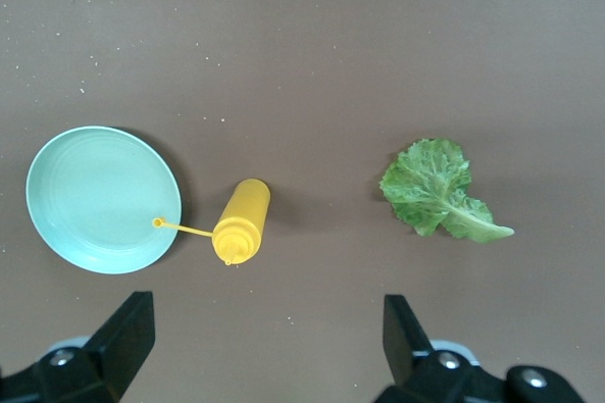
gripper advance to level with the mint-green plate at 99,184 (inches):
14
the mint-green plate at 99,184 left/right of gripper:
left
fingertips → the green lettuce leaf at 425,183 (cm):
37
